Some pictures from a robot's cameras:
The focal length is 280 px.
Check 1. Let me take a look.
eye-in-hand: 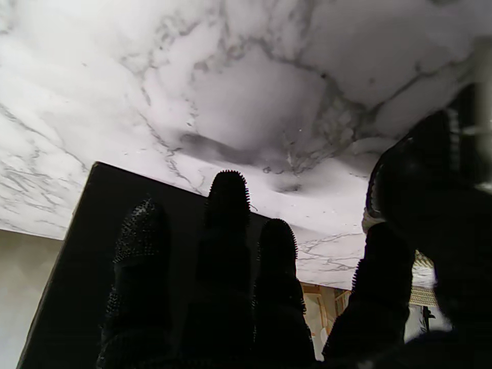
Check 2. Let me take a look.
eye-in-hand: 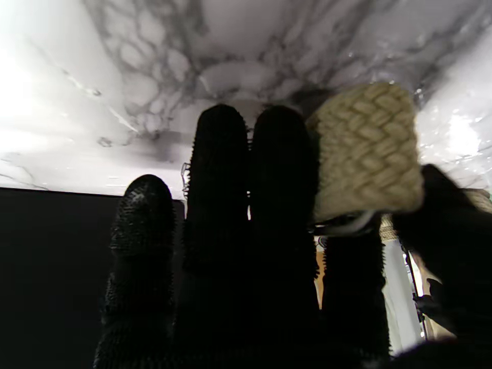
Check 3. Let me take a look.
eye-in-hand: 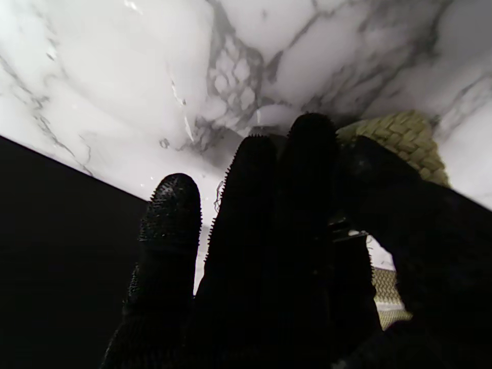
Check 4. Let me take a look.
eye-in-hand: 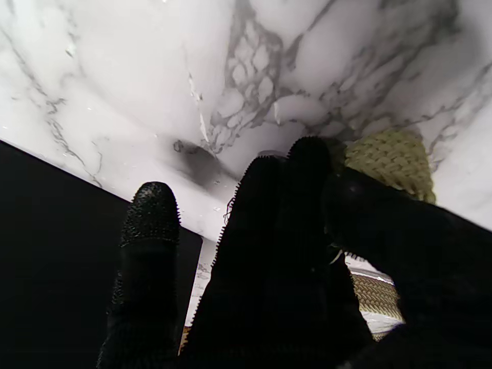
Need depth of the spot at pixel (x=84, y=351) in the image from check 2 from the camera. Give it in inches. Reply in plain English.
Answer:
The z-distance from the camera to the spot at pixel (x=84, y=351) in the image from check 2 is 5.5 inches.
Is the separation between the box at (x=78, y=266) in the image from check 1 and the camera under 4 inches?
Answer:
No
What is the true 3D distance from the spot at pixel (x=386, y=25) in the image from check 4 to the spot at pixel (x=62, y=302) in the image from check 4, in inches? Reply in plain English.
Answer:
Going straight from the spot at pixel (x=386, y=25) in the image from check 4 to the spot at pixel (x=62, y=302) in the image from check 4 covers 6.8 inches.
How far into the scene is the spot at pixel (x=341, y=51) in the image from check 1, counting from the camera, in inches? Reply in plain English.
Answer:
As far as I can tell, the spot at pixel (x=341, y=51) in the image from check 1 is 3.2 inches from the camera.
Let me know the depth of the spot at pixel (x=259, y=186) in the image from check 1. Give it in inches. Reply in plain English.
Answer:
As far as I can tell, the spot at pixel (x=259, y=186) in the image from check 1 is 7.0 inches from the camera.
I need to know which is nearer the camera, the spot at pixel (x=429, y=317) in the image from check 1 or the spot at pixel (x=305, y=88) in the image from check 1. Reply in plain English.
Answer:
Between the spot at pixel (x=429, y=317) in the image from check 1 and the spot at pixel (x=305, y=88) in the image from check 1, the one more in the foreground is the spot at pixel (x=305, y=88) in the image from check 1.
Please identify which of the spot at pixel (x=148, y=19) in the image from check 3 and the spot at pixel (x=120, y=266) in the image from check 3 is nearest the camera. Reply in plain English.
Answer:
Comparing the spot at pixel (x=148, y=19) in the image from check 3 and the spot at pixel (x=120, y=266) in the image from check 3, the smaller distance from the camera belongs to the spot at pixel (x=148, y=19) in the image from check 3.
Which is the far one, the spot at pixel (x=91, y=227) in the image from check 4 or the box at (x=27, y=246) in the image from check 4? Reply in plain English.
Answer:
As for the spot at pixel (x=91, y=227) in the image from check 4 and the box at (x=27, y=246) in the image from check 4, the farther away is the spot at pixel (x=91, y=227) in the image from check 4.
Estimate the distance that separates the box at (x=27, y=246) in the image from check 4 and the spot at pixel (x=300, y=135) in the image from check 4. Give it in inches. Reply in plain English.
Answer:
The distance from the box at (x=27, y=246) in the image from check 4 to the spot at pixel (x=300, y=135) in the image from check 4 is 5.3 inches.
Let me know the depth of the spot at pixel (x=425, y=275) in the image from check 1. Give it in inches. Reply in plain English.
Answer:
The distance between the lens and the spot at pixel (x=425, y=275) in the image from check 1 is 15.3 inches.
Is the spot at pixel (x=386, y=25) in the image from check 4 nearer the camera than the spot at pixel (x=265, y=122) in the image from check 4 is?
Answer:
Yes
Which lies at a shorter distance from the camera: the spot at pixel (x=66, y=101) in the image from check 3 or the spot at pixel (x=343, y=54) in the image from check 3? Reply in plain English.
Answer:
Looking at the spot at pixel (x=66, y=101) in the image from check 3 and the spot at pixel (x=343, y=54) in the image from check 3, the camera sits closer to the spot at pixel (x=343, y=54) in the image from check 3.
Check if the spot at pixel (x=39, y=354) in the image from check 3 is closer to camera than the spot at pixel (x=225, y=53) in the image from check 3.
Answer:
No
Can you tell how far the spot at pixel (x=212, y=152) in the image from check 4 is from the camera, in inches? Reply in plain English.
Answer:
Relative to the camera, the spot at pixel (x=212, y=152) in the image from check 4 sits at a depth of 5.3 inches.
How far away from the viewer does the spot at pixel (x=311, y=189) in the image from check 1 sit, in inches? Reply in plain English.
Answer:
From the lens, the spot at pixel (x=311, y=189) in the image from check 1 is about 6.8 inches away.
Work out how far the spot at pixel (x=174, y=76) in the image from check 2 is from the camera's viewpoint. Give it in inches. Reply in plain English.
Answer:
The photo places the spot at pixel (x=174, y=76) in the image from check 2 at a depth of 3.1 inches.
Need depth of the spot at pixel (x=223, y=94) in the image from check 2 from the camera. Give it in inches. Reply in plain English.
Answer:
The camera is separated from the spot at pixel (x=223, y=94) in the image from check 2 by 3.4 inches.
